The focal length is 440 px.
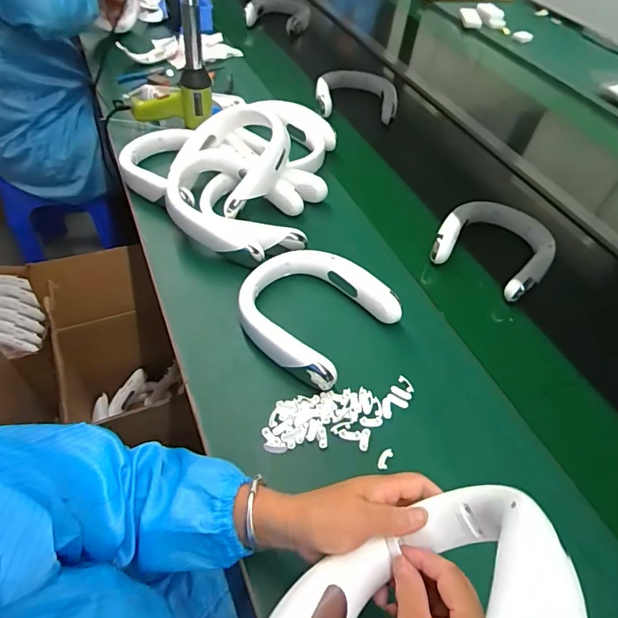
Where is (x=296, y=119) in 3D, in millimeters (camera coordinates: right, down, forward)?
(-28, -435, 1008)

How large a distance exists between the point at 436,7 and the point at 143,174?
1.816m

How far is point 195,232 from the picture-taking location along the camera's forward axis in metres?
0.697

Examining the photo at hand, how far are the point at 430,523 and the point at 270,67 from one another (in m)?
1.587

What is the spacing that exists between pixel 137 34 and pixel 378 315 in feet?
3.821

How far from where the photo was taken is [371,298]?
0.685 metres

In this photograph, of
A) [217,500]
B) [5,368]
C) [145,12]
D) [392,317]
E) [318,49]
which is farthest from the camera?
[318,49]

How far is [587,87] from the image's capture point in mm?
1478

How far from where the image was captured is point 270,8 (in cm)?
157.7

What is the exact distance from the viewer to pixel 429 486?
1.239 feet

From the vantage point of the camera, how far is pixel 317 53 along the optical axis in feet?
7.388

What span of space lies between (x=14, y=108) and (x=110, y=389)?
0.724 metres

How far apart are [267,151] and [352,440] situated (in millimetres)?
519

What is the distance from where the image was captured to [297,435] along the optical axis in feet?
1.795

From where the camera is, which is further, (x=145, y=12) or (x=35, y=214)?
(x=35, y=214)

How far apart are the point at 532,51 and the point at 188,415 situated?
181.9 cm

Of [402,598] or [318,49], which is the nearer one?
[402,598]

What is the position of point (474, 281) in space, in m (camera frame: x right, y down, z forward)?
(0.303, -0.051, 0.805)

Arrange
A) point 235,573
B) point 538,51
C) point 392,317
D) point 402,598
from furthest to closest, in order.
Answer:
point 538,51 → point 392,317 → point 235,573 → point 402,598

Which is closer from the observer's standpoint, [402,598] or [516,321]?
[402,598]

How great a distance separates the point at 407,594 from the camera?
1.084ft

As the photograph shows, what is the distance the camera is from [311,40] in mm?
2206

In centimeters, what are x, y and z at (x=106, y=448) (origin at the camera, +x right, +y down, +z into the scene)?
(-19.1, 13.2, 41.5)
